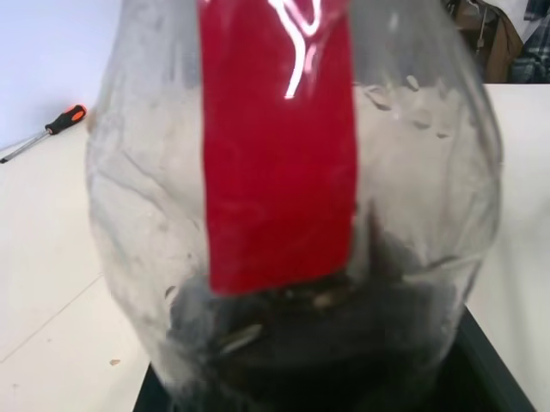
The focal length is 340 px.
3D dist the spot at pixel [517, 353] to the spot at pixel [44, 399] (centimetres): 27.9
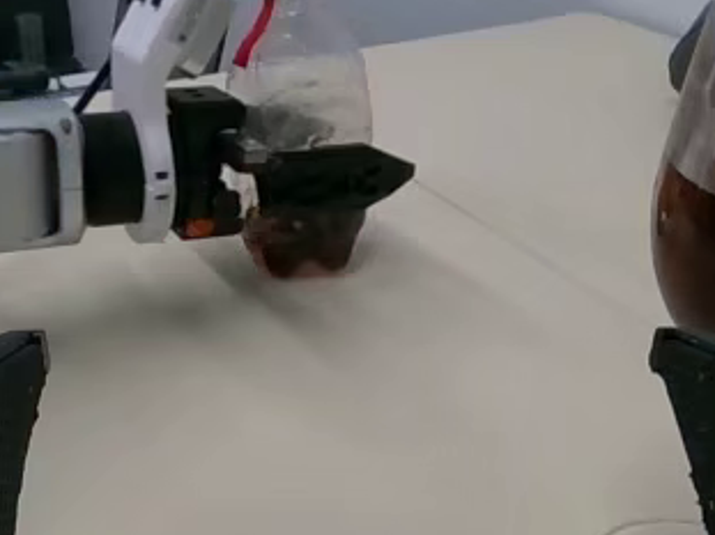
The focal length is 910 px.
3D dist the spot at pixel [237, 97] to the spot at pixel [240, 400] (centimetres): 14.9
